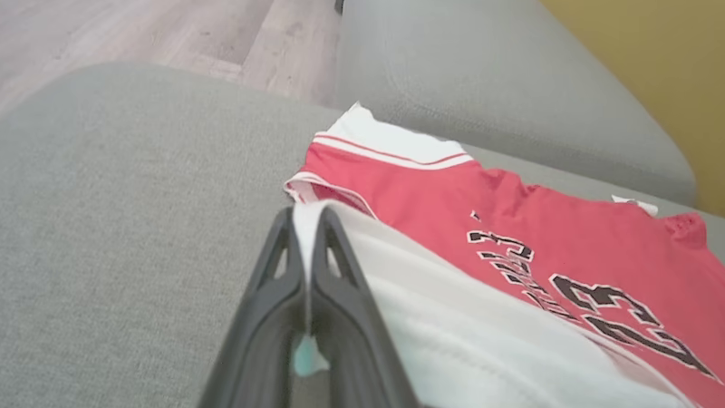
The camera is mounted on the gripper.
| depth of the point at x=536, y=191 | 456 millimeters |
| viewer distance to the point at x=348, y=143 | 412 millimeters |
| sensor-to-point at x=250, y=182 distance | 346 millimeters |
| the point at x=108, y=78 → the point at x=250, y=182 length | 210 millimeters |
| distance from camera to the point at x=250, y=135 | 396 millimeters |
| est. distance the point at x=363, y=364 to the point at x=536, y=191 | 424 millimeters |
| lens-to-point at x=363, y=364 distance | 69 millimeters |
